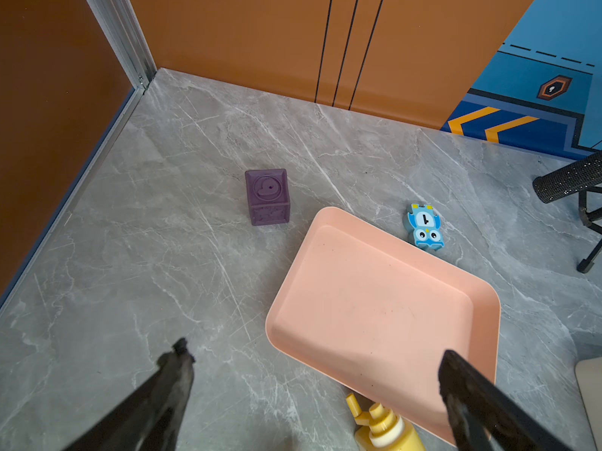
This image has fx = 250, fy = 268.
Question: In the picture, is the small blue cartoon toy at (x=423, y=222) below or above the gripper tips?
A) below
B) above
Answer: B)

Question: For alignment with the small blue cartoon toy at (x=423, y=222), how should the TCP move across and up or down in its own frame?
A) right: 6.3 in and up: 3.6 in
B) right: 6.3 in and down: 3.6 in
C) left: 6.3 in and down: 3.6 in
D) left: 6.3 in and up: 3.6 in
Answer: B)

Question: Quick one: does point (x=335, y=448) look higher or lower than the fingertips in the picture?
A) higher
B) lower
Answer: B)

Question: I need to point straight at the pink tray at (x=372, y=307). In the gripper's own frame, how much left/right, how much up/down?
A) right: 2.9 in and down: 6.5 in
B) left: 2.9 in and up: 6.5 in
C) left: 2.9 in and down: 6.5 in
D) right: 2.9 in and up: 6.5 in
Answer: A)

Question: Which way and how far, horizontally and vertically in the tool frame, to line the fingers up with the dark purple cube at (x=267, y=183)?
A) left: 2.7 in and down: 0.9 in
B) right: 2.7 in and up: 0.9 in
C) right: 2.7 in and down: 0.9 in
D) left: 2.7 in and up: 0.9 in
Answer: A)

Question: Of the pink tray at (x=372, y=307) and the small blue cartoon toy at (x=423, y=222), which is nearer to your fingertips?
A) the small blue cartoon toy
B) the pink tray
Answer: B)

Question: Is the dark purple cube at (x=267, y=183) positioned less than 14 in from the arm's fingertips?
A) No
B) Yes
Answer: B)

